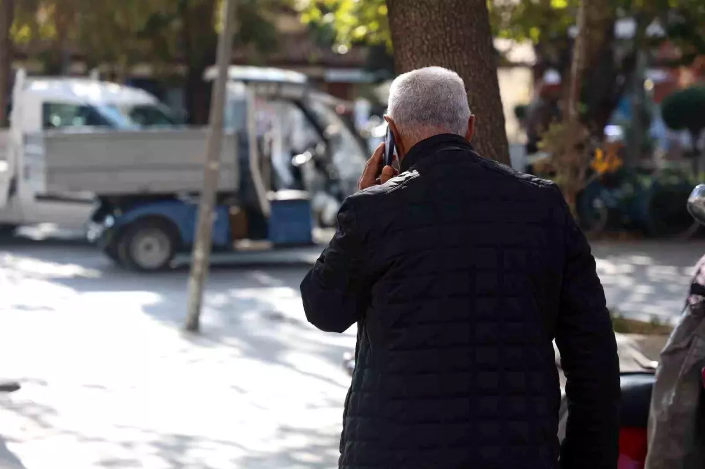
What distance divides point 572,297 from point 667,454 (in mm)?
1107

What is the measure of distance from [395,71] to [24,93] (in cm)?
1129

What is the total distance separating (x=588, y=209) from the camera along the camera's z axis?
18.6m

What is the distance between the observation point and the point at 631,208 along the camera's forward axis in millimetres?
18562

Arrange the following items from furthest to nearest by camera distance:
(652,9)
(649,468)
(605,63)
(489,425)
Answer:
(605,63) > (652,9) > (649,468) > (489,425)

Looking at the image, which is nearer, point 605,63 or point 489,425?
point 489,425

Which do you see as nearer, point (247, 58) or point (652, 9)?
point (652, 9)

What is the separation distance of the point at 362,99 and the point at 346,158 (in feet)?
58.1

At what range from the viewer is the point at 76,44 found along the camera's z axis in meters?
24.5

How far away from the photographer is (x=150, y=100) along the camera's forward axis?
733 inches

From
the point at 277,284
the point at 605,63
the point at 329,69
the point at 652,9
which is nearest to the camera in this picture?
the point at 277,284

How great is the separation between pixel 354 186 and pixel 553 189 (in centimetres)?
1748

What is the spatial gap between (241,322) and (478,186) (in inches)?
331

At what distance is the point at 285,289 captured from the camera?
13297 millimetres

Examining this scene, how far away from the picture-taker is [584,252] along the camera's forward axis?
2.74m

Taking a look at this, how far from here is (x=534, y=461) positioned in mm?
2594

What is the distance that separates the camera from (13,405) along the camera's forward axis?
24.5ft

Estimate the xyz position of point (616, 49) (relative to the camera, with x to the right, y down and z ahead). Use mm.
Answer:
(4377, -3068, 21031)

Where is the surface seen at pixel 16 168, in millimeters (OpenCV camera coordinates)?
(-4379, -866, 16547)

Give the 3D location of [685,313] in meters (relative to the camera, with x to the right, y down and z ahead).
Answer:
(1.00, 0.24, 3.80)

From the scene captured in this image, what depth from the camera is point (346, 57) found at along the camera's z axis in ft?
131

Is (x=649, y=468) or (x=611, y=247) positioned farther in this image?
(x=611, y=247)

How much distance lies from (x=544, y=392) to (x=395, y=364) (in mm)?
317
